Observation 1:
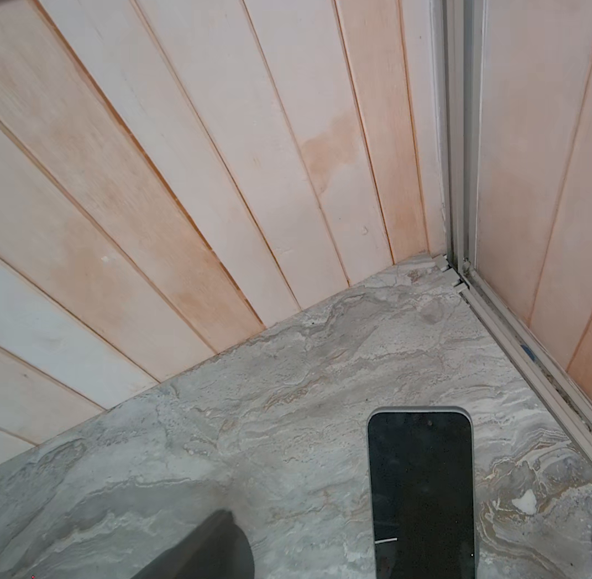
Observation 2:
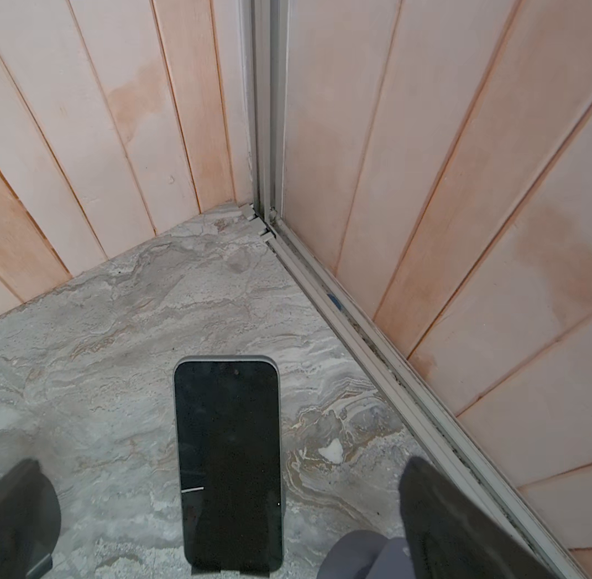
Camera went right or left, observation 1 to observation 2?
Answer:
right
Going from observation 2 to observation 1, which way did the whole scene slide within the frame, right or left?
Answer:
right
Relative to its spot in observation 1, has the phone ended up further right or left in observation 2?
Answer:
left
